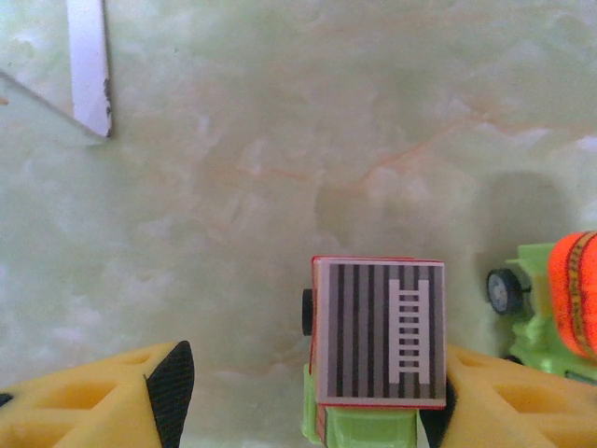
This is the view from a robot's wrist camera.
Find the gripper displacement, left-right and up-down in the camera view, that aligns it with the ladder-roof car at pixel (377,331). Answer in inches. Answer: Right 0.6 inches; up 0.7 inches.
How far away does the ladder-roof car at pixel (377,331) sit from the point where this was shot (inches)? Answer: 2.8 inches.
